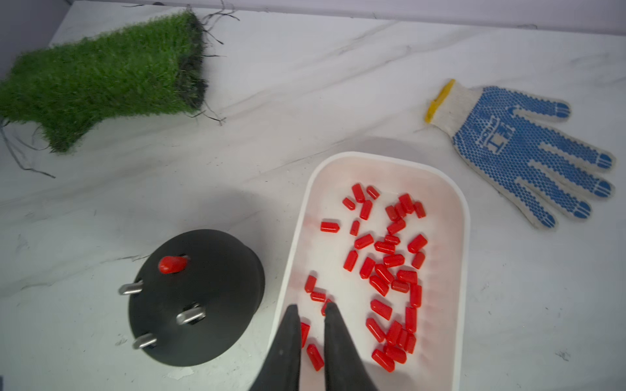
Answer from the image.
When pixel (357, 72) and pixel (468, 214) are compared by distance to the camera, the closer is pixel (468, 214).
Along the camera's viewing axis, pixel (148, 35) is 37.8 centimetres out.
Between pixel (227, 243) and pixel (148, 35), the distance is 39.0 centimetres.
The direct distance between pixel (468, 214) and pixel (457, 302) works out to 7.7 centimetres.
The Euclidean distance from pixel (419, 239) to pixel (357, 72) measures 25.1 centimetres.
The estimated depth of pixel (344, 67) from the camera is 35.2 centimetres.
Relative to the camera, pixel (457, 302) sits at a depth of 19.6 centimetres.
